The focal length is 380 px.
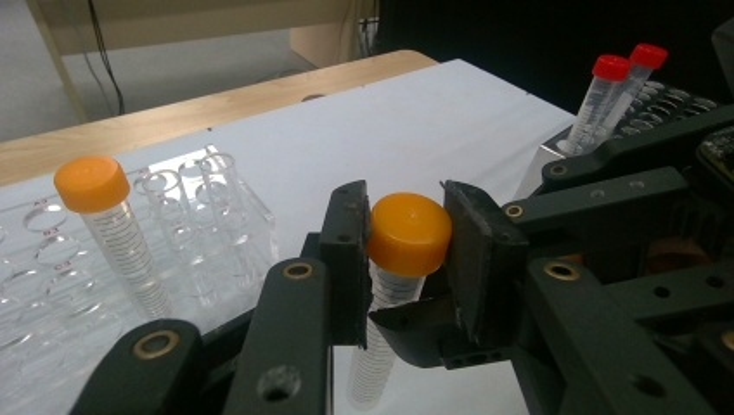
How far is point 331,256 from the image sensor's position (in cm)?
7.8

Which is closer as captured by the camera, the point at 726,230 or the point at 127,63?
the point at 726,230

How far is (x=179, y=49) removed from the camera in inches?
82.67

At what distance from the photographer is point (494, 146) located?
0.407 m

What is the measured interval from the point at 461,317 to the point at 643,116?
1.138 feet

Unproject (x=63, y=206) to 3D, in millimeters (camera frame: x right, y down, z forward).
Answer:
(-151, 0, 186)

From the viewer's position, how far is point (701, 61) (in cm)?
74.7

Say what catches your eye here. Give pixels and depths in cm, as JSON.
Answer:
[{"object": "orange-capped tube", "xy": [409, 234], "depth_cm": 9.4}]

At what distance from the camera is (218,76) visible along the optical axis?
190.6cm

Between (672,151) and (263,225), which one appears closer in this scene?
(672,151)

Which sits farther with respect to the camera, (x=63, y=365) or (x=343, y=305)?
(x=63, y=365)

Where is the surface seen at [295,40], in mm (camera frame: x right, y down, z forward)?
(-425, -993, 2226)

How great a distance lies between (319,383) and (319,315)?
0.013 m

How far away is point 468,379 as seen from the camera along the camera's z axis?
0.714 feet

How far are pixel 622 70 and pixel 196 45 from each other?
237.8 cm

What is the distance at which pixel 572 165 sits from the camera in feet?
0.395

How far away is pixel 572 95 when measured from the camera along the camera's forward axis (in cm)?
96.6

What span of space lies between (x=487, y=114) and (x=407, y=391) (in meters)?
0.353
